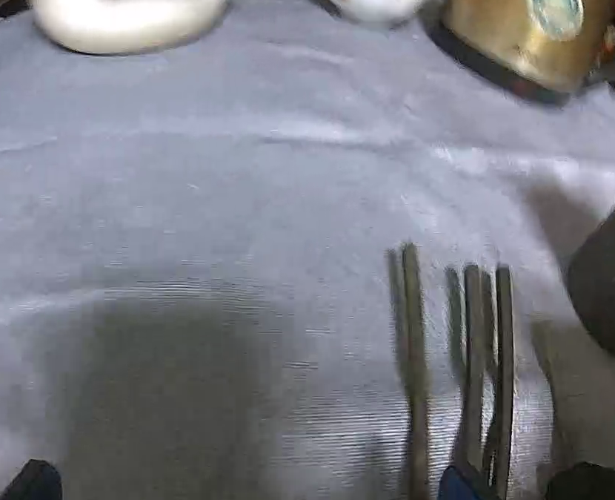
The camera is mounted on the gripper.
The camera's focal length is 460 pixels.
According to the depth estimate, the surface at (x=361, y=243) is 8.3in from the camera.
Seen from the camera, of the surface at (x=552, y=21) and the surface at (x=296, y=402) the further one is the surface at (x=552, y=21).
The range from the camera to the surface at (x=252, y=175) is 9.0in.
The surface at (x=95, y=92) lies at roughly 10.3in from the camera.
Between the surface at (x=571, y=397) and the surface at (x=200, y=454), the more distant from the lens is the surface at (x=571, y=397).
